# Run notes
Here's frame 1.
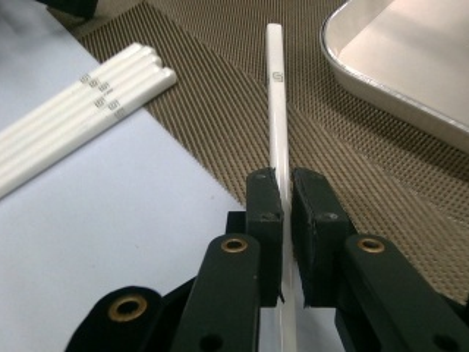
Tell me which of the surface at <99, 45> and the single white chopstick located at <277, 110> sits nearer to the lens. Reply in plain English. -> It's the single white chopstick located at <277, 110>.
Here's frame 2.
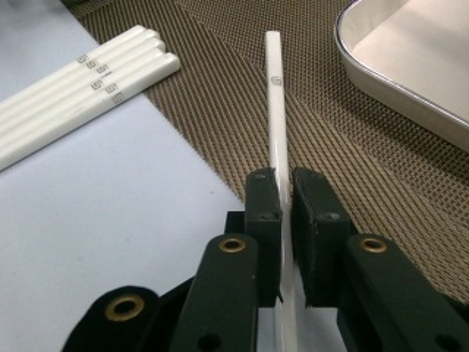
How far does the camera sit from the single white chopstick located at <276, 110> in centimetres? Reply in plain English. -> The camera is 13.4 cm from the single white chopstick located at <276, 110>.
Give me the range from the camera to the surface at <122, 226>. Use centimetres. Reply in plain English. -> I'd say 12.0 cm.
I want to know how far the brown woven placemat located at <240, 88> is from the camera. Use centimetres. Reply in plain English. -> Close to 14.7 cm.
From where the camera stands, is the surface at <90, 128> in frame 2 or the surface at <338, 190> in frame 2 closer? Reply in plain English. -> The surface at <338, 190> in frame 2 sits closer.
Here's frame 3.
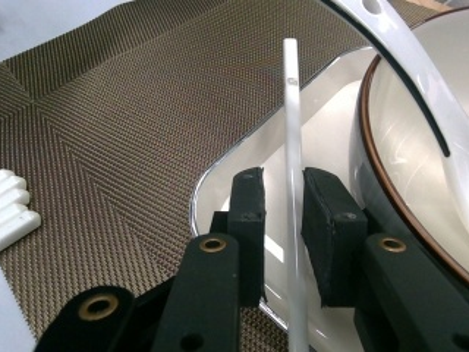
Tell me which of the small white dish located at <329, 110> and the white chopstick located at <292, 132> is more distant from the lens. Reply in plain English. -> The small white dish.
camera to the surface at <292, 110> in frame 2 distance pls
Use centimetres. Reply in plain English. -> 13.7 cm.
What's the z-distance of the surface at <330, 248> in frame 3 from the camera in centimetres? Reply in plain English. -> About 7.2 cm from the camera.
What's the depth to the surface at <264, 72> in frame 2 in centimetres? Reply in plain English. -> Depth: 15.0 cm.
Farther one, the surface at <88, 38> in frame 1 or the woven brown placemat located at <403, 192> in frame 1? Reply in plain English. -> It's the surface at <88, 38> in frame 1.
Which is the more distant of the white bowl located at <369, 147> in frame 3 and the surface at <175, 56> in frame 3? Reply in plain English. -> the surface at <175, 56> in frame 3
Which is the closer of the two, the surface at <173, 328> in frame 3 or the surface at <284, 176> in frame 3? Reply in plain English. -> The surface at <173, 328> in frame 3 is in front.
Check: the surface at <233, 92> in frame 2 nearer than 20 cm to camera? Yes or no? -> Yes.
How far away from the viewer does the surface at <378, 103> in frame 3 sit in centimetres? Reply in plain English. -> It's 10.2 cm away.
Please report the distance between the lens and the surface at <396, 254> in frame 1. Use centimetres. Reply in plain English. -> Approximately 6.2 cm.
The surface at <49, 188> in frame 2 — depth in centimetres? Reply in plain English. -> That's 13.3 cm.
